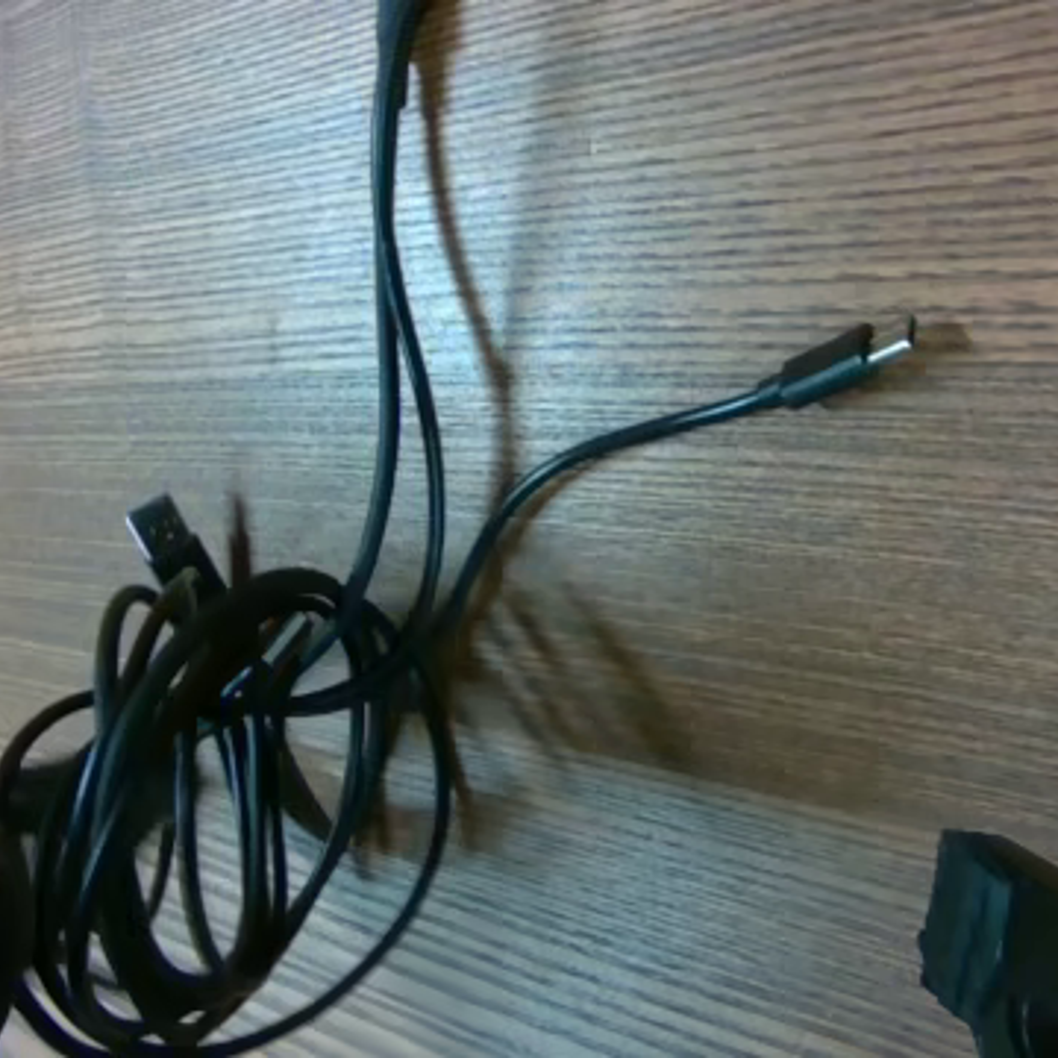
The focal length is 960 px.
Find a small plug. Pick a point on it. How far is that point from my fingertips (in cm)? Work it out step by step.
Where the fingertips would meet: at (491, 876), depth ≈ 9.5 cm
Small plug: at (839, 365), depth ≈ 15.9 cm
Forward = object depth - fingertip depth = 15.9 - 9.5 = 6.4 cm
Right of the fingertips ≈ 5.8 cm
Down from the fingertips ≈ -6.2 cm
Distance = √(forward² + right² + down²) = √(6.4² + 5.8² + (-6.2)²) = 10.6 cm
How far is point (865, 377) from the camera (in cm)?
15.9
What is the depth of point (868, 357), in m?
0.16
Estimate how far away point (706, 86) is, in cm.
16.9
